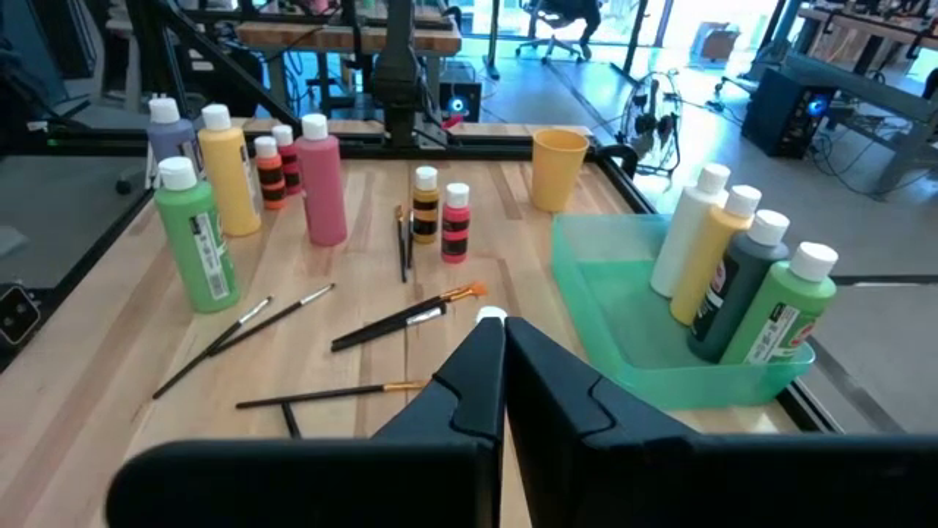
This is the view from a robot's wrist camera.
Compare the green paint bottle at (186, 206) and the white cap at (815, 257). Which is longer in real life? the green paint bottle
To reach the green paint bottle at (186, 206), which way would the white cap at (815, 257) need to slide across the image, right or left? left
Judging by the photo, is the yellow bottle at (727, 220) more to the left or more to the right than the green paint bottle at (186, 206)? right
